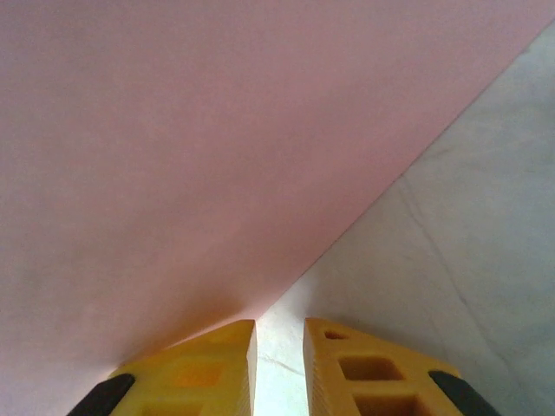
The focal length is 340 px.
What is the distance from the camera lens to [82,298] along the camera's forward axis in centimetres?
6.1

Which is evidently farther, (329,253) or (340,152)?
(329,253)

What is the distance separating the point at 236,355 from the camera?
70 millimetres

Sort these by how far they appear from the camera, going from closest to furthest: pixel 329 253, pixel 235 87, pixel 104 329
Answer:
pixel 235 87 → pixel 104 329 → pixel 329 253

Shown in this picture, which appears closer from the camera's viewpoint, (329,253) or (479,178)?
(479,178)

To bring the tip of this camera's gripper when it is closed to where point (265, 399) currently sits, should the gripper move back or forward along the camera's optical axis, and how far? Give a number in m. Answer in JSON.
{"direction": "forward", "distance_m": 0.023}

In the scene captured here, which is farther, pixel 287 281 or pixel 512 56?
pixel 287 281

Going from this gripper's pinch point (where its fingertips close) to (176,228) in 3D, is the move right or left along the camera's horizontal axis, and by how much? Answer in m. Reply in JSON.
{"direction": "left", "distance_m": 0.019}

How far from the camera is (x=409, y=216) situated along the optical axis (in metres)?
0.076

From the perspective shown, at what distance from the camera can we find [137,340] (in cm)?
7.8

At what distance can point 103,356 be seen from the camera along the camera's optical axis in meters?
0.075

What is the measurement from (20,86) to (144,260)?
1.40 inches

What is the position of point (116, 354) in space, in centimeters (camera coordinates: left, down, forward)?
(3.6, 3.4, 7.8)

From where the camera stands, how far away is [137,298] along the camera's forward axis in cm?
6.9

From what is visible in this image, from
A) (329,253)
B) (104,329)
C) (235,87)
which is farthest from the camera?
(329,253)

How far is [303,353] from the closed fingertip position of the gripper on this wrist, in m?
0.009

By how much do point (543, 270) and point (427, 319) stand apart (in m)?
0.024

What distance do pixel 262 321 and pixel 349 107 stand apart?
0.254 ft

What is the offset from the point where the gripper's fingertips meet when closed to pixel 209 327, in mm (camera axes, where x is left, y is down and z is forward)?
(19, -3, 1)

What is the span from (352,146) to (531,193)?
33mm

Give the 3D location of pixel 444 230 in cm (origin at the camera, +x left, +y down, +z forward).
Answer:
(-3.6, 0.5, 7.1)

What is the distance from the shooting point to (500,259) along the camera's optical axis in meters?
0.064

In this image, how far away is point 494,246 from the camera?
65 mm

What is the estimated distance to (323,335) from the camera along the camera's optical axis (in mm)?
79

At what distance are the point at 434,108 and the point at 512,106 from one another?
0.043 ft

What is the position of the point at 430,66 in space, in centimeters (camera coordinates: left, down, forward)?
(-2.8, -2.6, 6.1)

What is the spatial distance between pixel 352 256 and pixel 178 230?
45mm
